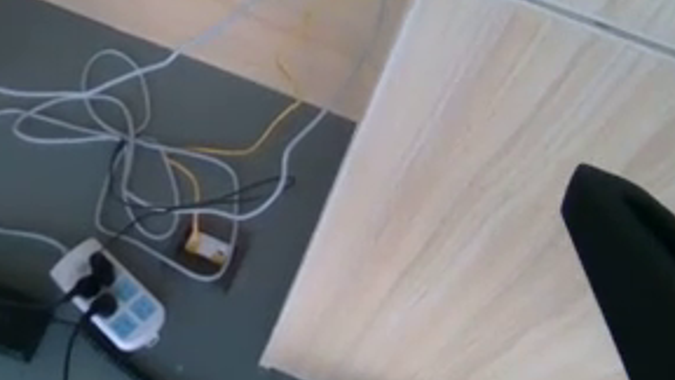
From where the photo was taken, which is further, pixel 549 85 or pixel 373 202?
pixel 373 202

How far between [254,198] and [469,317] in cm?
45.2

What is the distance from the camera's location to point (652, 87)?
1.417 feet

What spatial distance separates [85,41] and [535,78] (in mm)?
839

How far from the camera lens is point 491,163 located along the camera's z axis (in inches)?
20.27

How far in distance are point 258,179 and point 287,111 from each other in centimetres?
12.1

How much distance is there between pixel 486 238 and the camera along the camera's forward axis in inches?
22.94

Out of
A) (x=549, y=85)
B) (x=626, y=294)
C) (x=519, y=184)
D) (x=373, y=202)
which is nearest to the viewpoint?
(x=626, y=294)

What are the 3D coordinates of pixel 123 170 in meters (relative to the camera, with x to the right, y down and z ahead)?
(-0.295, -0.027, 1.035)

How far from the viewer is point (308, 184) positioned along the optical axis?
1.090m

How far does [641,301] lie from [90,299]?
89.7 cm

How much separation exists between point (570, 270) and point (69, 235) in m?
0.647

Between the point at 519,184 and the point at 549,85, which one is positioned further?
the point at 519,184

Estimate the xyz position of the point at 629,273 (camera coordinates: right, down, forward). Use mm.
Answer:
(41, 12, 119)

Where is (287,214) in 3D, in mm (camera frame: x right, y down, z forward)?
(-72, 34, 1063)

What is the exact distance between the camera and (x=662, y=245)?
0.118m

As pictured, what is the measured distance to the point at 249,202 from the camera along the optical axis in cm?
105.5

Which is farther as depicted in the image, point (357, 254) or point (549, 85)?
point (357, 254)

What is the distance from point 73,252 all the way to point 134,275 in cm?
8.5

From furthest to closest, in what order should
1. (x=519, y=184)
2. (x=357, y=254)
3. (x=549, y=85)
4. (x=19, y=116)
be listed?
(x=19, y=116), (x=357, y=254), (x=519, y=184), (x=549, y=85)

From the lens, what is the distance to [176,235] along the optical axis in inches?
39.82

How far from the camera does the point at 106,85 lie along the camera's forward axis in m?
1.092

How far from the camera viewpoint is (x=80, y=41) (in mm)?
1117
